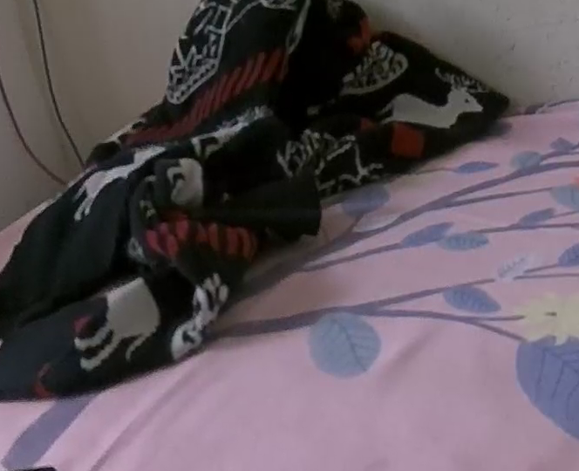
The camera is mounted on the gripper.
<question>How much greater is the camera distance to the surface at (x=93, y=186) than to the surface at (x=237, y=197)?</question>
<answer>roughly 82 mm</answer>
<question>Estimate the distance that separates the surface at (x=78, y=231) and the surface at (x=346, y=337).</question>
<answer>roughly 214 mm</answer>
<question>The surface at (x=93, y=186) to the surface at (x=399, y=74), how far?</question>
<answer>roughly 223 mm</answer>
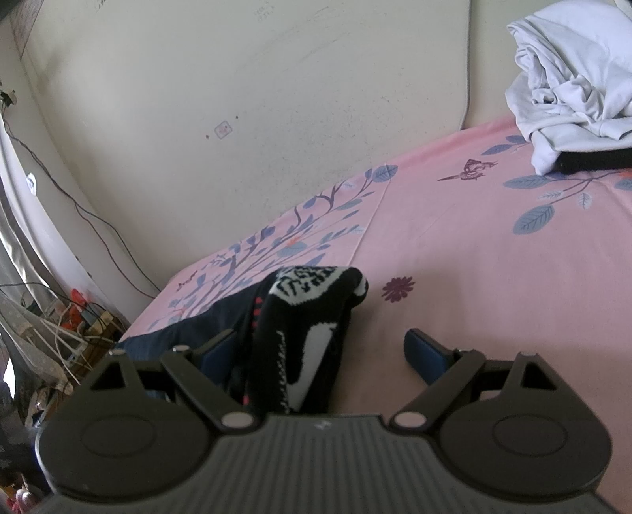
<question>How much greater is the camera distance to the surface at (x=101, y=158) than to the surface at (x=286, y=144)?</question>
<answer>roughly 106 mm</answer>
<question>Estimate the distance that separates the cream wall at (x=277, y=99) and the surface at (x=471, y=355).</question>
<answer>roughly 463 mm</answer>
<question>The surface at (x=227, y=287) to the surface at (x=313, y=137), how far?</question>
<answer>roughly 280 mm</answer>
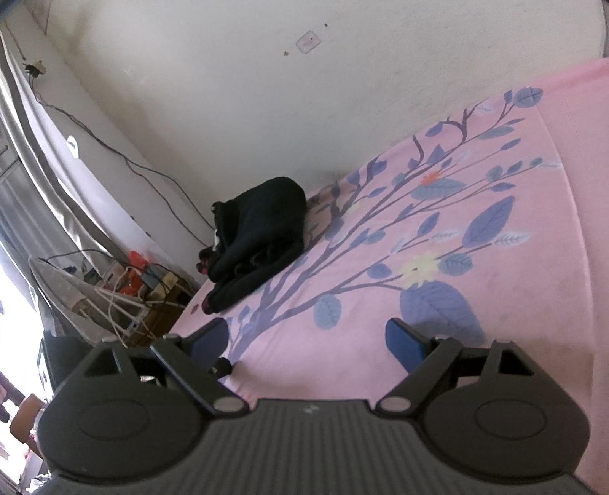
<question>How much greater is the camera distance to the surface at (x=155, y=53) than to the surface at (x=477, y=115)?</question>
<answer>roughly 114 mm</answer>
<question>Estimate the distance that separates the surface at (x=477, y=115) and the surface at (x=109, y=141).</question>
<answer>roughly 848 mm</answer>
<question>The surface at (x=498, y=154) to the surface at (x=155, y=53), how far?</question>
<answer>roughly 624 mm</answer>
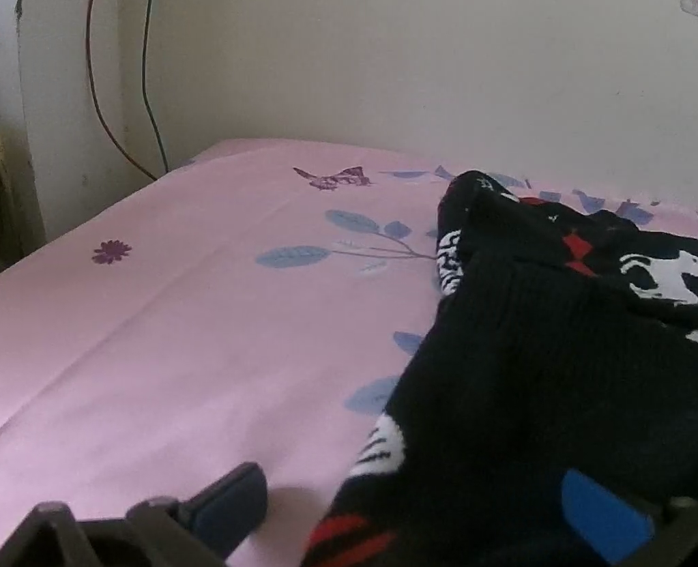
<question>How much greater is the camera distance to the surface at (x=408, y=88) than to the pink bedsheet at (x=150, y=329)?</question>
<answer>roughly 219 mm</answer>
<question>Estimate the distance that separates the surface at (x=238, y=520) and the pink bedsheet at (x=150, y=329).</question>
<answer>roughly 130 mm</answer>
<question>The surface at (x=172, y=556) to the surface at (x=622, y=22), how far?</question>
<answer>roughly 465 mm</answer>
